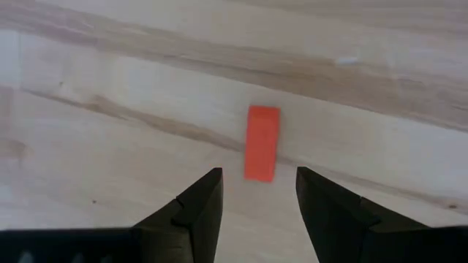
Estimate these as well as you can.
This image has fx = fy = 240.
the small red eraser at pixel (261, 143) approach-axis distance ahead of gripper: 0.05 m
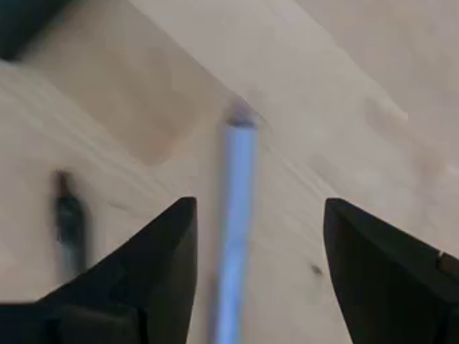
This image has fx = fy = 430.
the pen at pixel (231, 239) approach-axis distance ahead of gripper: 0.08 m
